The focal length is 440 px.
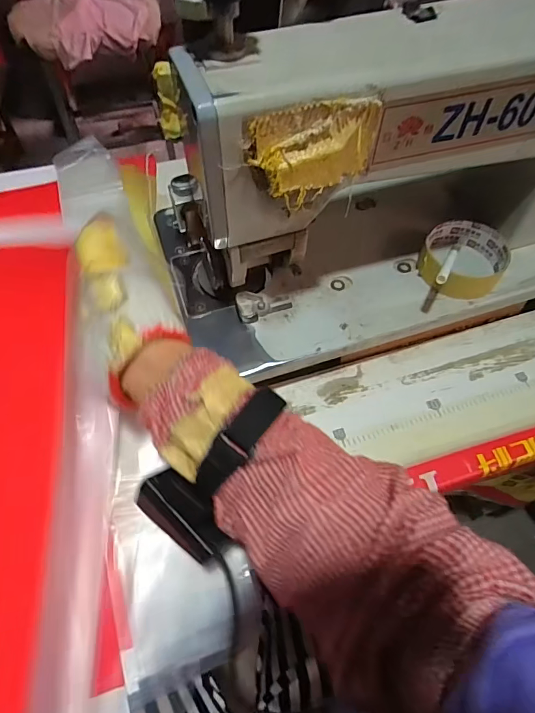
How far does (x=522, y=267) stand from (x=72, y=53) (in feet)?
4.649

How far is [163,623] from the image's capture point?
12.46 inches

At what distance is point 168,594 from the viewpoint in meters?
0.324

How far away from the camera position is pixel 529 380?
0.449 m

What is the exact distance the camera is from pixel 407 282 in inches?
17.45

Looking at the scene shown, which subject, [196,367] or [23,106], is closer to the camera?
[196,367]

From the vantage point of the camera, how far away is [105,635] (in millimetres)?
304

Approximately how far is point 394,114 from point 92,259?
223 millimetres

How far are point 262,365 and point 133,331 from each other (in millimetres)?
140

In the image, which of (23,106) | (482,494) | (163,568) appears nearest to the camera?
(163,568)

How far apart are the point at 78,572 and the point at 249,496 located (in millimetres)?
153

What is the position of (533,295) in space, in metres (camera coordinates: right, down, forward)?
(0.281, -0.065, 0.460)

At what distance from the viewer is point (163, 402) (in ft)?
0.926

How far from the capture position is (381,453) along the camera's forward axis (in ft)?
1.319

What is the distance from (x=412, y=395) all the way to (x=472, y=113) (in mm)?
244

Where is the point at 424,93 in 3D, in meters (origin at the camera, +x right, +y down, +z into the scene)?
(0.103, -0.172, 0.286)

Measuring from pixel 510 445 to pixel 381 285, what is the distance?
192mm

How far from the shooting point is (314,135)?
27.7 centimetres

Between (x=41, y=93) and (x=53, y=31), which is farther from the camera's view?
(x=41, y=93)

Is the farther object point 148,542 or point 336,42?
point 148,542

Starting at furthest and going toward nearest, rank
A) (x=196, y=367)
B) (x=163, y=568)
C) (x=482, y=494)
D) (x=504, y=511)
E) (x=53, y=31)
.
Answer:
1. (x=53, y=31)
2. (x=504, y=511)
3. (x=482, y=494)
4. (x=163, y=568)
5. (x=196, y=367)

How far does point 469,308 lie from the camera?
42.2cm

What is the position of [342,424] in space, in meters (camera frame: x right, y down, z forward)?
(0.071, 0.065, 0.415)
